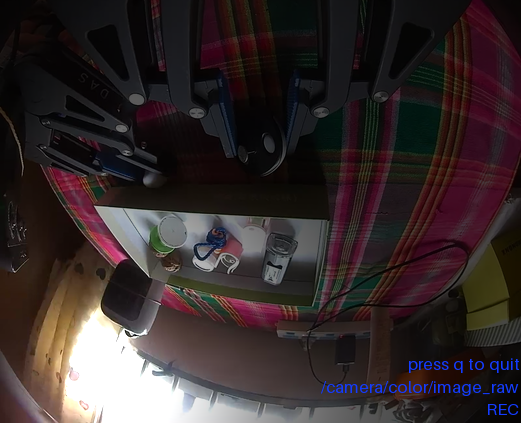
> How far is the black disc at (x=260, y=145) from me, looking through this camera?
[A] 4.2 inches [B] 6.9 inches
[A] 4.2 inches
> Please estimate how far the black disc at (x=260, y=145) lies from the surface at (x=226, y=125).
1.0 inches
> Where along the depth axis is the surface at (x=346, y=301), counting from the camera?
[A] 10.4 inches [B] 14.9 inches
[A] 10.4 inches
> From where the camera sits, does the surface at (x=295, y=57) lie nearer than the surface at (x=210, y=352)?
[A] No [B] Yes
[B] Yes
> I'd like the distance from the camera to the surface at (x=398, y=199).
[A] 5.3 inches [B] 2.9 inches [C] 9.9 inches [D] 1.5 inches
[A] 5.3 inches
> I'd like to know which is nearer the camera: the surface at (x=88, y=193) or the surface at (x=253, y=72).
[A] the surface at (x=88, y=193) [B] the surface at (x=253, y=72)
[B] the surface at (x=253, y=72)
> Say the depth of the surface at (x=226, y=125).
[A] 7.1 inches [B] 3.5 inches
[B] 3.5 inches
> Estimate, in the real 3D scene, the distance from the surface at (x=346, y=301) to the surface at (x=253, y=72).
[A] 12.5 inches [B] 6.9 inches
[A] 12.5 inches
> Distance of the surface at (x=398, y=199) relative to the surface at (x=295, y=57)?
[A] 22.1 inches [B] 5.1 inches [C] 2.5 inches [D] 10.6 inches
[B] 5.1 inches
